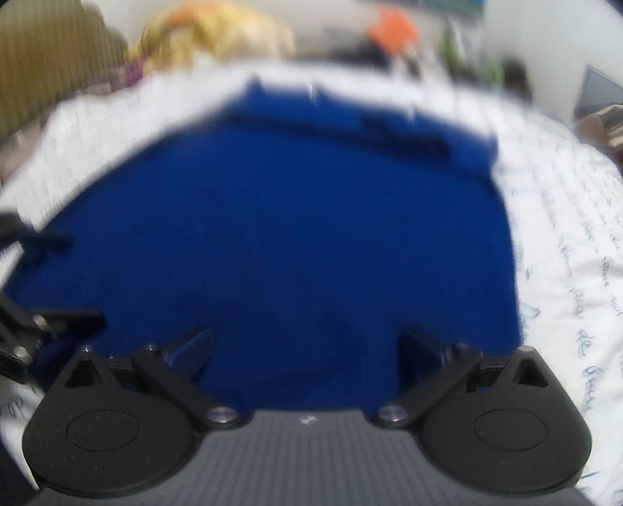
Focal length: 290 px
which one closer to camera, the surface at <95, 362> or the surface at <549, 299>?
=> the surface at <95, 362>
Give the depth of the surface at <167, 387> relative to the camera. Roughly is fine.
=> around 6 cm
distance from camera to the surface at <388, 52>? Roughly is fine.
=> around 119 cm
